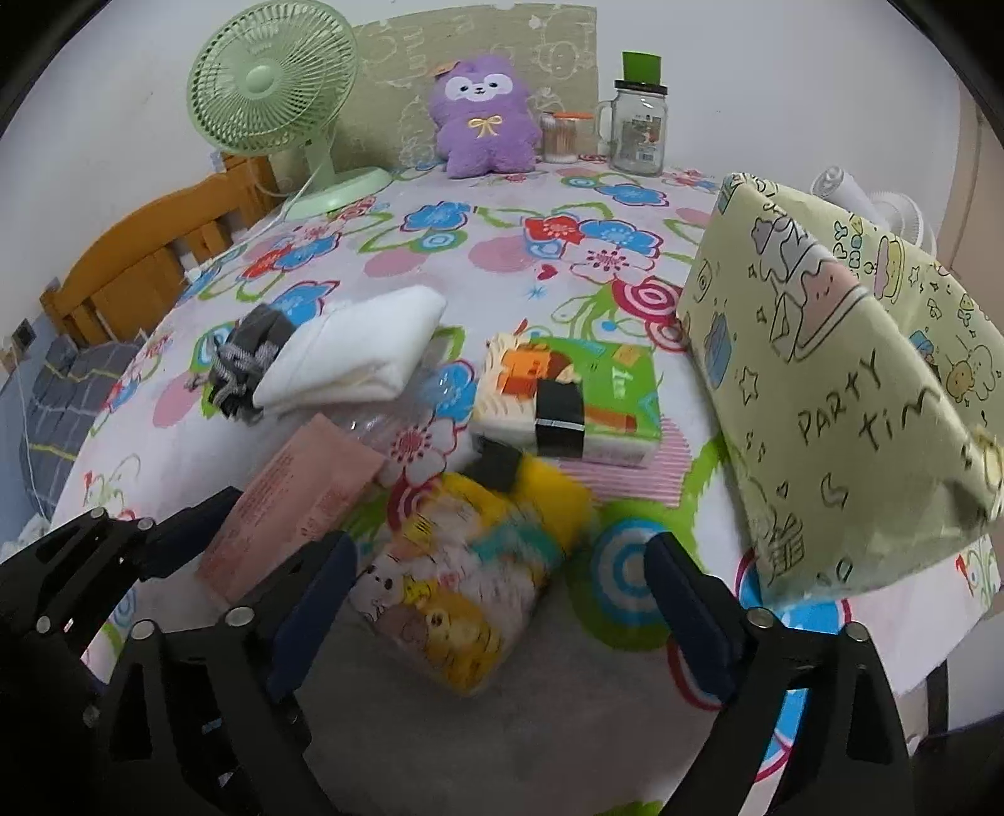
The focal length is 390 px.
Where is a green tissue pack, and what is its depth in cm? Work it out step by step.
Pixel: (578, 396)
Edges: (477, 387), (658, 408)
Size in the image = √((658 - 477)² + (408 - 387)²) = 182 px
Physical size ≈ 7.0 cm
Distance from the camera = focal length · physical size / size in the image = 390 · 7.0 / 182 = 15.0 cm
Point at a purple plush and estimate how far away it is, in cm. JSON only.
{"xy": [484, 120], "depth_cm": 37.9}
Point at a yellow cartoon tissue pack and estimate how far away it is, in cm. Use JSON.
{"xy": [477, 565], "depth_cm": 10.6}
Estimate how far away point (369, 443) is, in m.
0.169
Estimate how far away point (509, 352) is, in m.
0.159
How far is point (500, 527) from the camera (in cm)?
11.2
